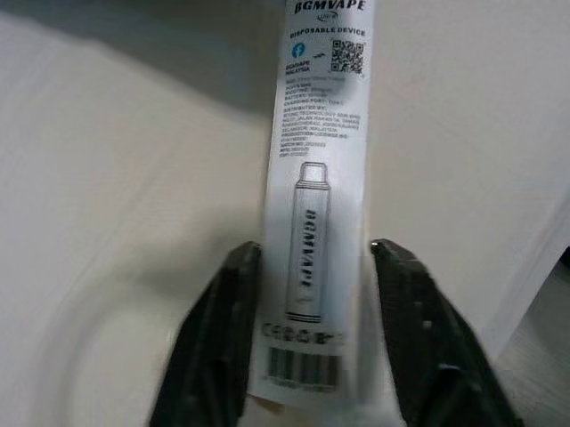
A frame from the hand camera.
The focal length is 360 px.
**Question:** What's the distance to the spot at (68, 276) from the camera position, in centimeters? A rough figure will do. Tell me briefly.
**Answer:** The depth of the spot at (68, 276) is 15 cm.

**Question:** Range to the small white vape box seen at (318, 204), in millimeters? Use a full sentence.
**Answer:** Relative to the camera, the small white vape box seen at (318, 204) sits at a depth of 102 mm.

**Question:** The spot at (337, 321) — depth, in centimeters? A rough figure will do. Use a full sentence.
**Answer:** The range from the camera to the spot at (337, 321) is 10 cm.

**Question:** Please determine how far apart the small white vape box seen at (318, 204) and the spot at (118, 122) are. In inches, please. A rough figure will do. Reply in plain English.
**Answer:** Straight-line distance, the small white vape box seen at (318, 204) to the spot at (118, 122): 4 in.

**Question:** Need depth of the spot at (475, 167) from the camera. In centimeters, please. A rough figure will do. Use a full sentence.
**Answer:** The spot at (475, 167) lies at roughly 14 cm from the camera.

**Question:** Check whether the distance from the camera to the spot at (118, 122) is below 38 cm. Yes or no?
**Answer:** Yes.

